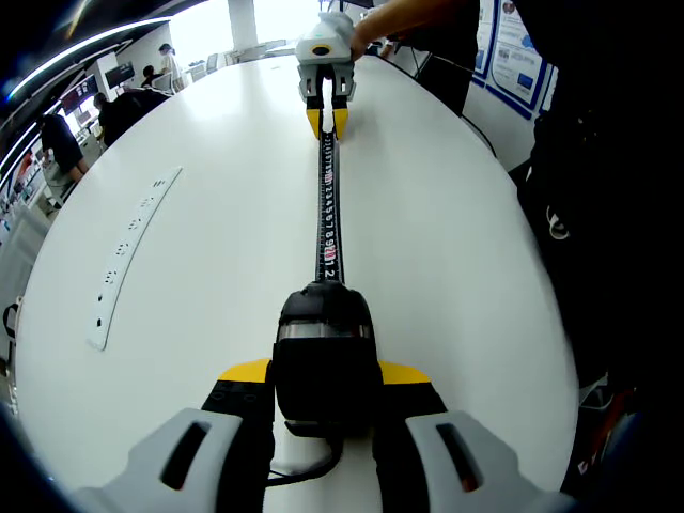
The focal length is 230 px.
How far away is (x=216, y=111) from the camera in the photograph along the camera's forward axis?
43.0 centimetres

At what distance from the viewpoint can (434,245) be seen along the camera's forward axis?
212 millimetres

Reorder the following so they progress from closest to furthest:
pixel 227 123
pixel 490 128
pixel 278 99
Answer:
pixel 227 123 < pixel 278 99 < pixel 490 128

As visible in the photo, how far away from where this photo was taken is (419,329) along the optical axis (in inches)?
6.61

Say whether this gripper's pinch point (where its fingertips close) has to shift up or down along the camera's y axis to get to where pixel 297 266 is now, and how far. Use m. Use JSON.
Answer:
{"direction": "up", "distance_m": 0.052}

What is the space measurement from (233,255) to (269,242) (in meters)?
0.04

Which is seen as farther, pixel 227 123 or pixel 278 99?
pixel 278 99

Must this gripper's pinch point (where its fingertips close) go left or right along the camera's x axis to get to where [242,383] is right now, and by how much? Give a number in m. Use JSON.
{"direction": "left", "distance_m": 0.042}

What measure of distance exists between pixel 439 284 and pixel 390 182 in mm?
142

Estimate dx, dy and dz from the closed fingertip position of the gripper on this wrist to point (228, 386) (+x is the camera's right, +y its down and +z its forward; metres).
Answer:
(-0.047, -0.006, -0.041)

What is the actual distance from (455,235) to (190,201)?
322 mm

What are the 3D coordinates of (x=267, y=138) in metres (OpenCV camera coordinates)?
(-0.109, -0.199, 0.322)

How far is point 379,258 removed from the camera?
203 mm

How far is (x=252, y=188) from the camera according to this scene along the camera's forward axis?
0.825 feet

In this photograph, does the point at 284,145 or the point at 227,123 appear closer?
the point at 284,145

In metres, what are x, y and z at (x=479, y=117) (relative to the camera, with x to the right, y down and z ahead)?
(1.348, -1.324, 1.455)

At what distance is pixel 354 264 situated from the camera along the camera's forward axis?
0.20 metres

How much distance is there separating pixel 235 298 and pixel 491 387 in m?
0.24

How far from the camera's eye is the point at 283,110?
0.39m

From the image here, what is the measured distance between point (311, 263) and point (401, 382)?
0.13 m

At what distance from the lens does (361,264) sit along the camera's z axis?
19.9 cm

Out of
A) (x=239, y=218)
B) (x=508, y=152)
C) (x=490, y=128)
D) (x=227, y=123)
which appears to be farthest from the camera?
(x=490, y=128)

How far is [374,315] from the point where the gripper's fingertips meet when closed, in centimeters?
6.7

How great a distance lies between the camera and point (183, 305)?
17.1 cm

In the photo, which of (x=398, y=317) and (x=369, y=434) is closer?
(x=369, y=434)

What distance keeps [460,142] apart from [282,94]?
1.486 feet

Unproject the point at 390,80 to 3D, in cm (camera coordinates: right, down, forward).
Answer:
(20.6, -65.2, 61.2)
